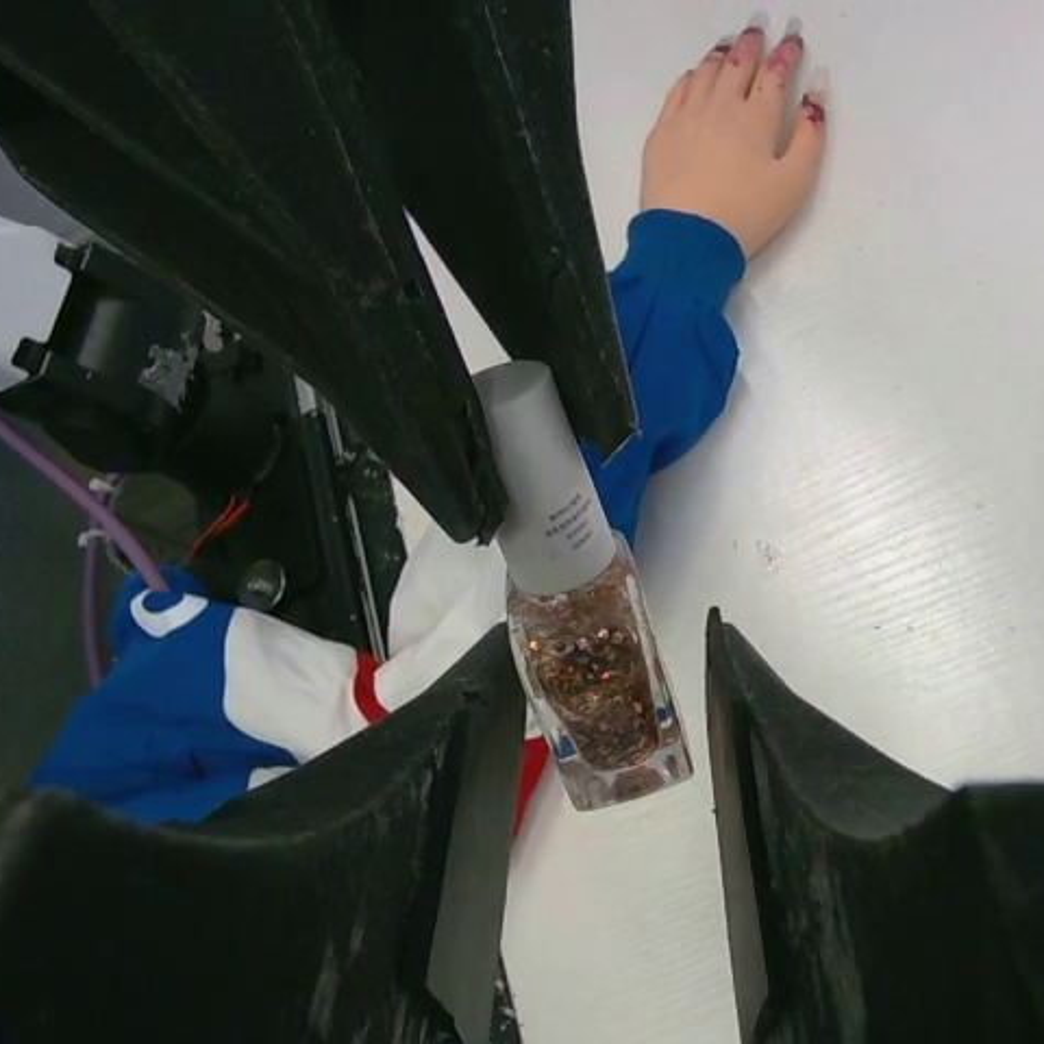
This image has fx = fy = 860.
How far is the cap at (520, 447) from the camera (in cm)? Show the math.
True size: about 3.3 cm
Edges: (490, 367), (574, 589)
Size in the image = sqrt((574 - 490)^2 + (589 - 367)^2) = 237 px
Distance from the camera = focal length * true size / size in the image = 860 * 3.3 / 237 = 12.0 cm
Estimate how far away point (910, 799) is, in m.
0.073
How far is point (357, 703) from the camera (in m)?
0.350
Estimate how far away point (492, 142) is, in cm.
9.0
